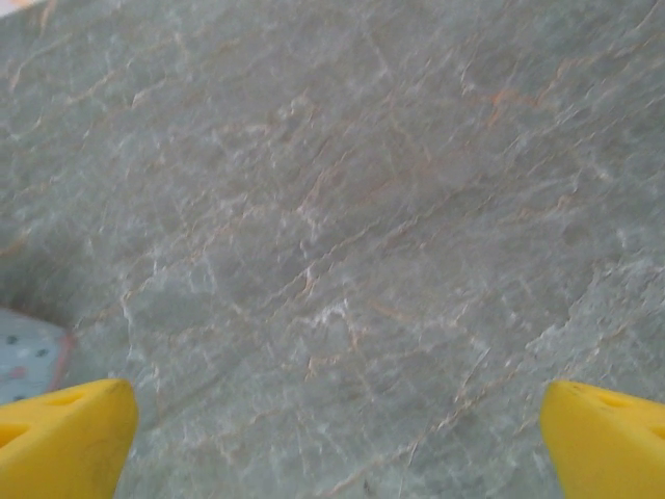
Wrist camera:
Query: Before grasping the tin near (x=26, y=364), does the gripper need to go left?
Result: yes
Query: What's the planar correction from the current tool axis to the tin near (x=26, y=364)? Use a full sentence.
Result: To line the gripper up with the tin near (x=26, y=364) in its own frame, it should move 20.9 cm left and 11.7 cm down.
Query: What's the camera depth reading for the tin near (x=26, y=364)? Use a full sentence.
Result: The range from the camera to the tin near (x=26, y=364) is 27.0 cm.
